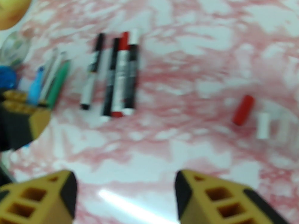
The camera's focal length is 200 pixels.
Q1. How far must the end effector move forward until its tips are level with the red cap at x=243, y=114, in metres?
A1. 0.11

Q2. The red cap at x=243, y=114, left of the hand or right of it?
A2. right

